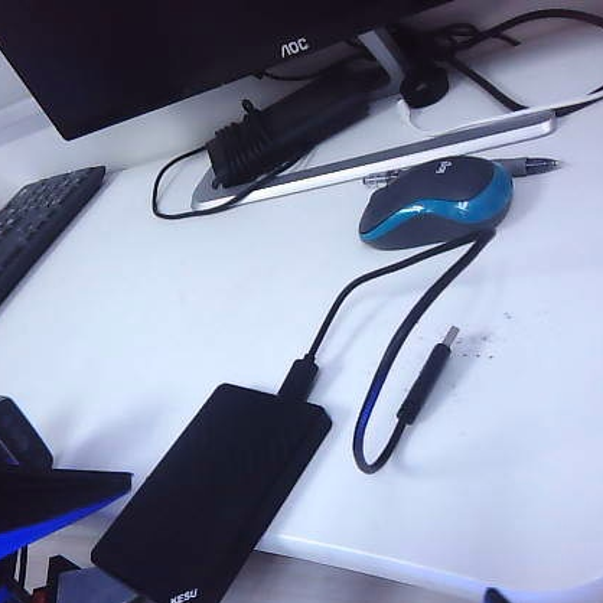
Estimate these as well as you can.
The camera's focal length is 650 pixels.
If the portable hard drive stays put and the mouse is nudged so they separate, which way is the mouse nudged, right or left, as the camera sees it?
Right
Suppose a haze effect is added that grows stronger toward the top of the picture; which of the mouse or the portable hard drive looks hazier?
The mouse
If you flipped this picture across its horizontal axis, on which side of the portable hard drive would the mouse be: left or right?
Right
